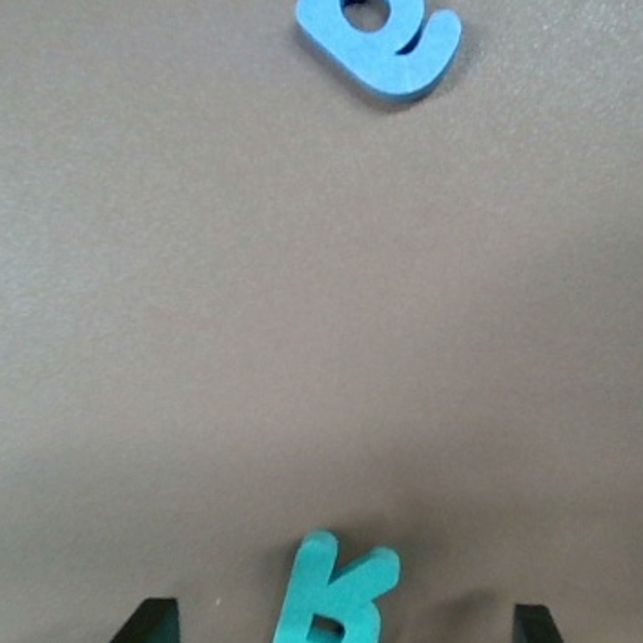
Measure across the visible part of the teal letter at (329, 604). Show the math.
True size ≈ 2.3 cm
Opposite edges: (286, 592), (379, 618)
Apparent size = √((379 - 286)² + (618 - 592)²) = 97 px
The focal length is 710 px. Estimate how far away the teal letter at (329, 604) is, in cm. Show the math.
Distance = focal length · true size / apparent size = 710 · 2.3 / 97 = 16.8 cm
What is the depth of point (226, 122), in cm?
16.0
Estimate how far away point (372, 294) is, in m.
0.17
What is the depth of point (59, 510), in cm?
17.9
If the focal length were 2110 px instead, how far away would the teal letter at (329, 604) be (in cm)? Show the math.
Distance = focal length · true size / apparent size = 2110 · 2.3 / 97 = 50.0 cm
